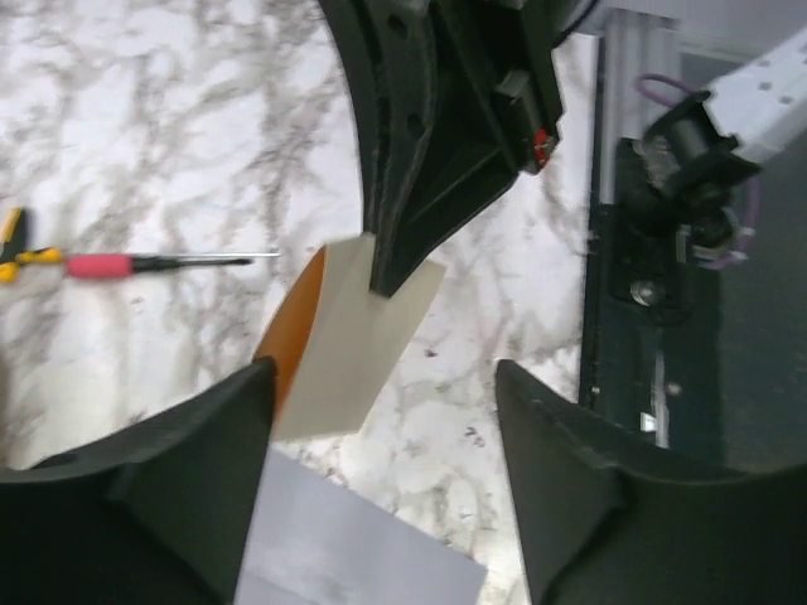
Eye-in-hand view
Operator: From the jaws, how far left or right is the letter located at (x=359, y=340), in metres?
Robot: 0.015 to the left
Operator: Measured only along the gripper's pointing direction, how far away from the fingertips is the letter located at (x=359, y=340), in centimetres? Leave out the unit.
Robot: 5.1
